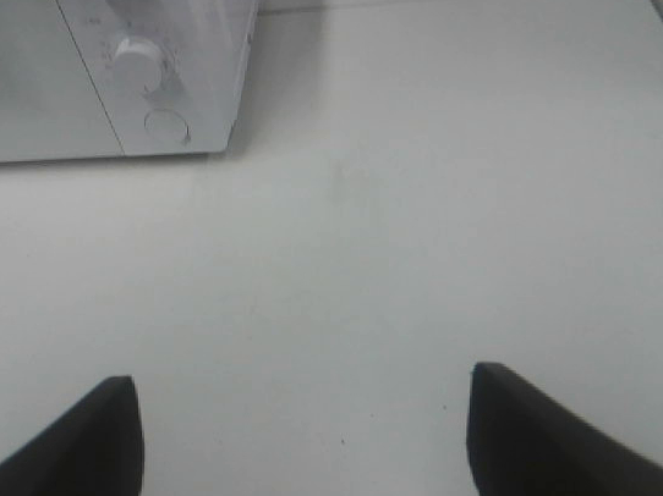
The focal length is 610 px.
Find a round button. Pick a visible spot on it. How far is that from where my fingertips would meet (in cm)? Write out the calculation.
Where the fingertips would meet: pixel (292, 412), depth ≈ 12.0 cm
Round button: pixel (137, 55), depth ≈ 44.2 cm
Forward = object depth - fingertip depth = 44.2 - 12.0 = 32.2 cm
Right of the fingertips ≈ -11.1 cm
Down from the fingertips ≈ -17.4 cm
Total distance = √(forward² + right² + down²) = √(32.2² + (-11.1)² + (-17.4)²) = 38.2 cm
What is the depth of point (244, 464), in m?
0.362
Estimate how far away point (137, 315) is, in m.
0.440
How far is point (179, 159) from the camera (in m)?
0.553
